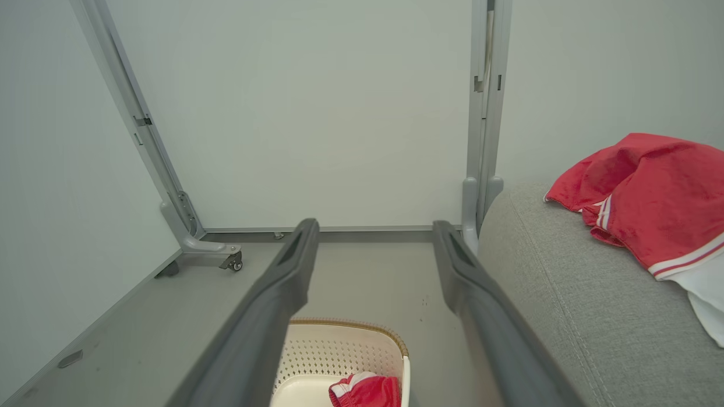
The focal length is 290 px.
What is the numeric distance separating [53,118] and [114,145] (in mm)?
141

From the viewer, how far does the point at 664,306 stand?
0.237 metres

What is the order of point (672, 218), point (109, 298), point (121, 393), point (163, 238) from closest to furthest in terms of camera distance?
point (672, 218)
point (121, 393)
point (109, 298)
point (163, 238)

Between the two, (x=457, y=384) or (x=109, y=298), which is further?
(x=109, y=298)

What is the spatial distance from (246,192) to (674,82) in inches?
46.43

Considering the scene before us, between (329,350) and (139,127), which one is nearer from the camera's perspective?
(329,350)

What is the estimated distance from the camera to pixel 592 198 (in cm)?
37.2

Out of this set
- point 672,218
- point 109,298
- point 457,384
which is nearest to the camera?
point 672,218

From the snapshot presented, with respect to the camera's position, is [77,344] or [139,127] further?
[139,127]

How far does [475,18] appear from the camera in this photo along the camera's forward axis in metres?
0.634

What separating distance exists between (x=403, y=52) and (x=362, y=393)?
722 mm

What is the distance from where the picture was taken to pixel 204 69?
0.789 m

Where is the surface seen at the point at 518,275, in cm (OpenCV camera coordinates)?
(20.3, 9.3, 36.7)

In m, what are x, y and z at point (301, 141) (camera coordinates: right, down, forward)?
(-0.180, -0.181, 0.840)

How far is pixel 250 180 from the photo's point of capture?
0.934 m

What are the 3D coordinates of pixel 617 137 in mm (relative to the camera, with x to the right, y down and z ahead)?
(632, -165, 683)

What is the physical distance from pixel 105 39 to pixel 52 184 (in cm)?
42.4

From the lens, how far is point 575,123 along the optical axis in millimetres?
687

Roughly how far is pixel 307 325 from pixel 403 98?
1.907 feet

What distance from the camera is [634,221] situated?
0.960ft

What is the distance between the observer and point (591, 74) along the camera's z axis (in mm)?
635

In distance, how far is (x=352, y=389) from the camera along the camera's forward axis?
46.1 cm

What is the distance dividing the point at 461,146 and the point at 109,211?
94.8 centimetres
